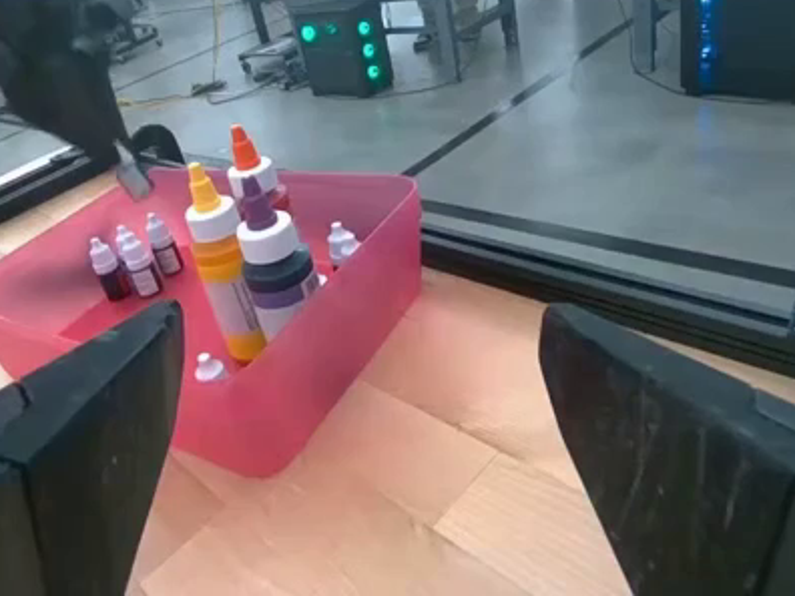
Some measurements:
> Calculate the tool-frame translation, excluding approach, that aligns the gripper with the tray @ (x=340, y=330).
0.4 centimetres to the right, 9.9 centimetres down
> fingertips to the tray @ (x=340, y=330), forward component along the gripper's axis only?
18.6 centimetres
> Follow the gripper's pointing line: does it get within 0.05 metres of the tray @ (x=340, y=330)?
no
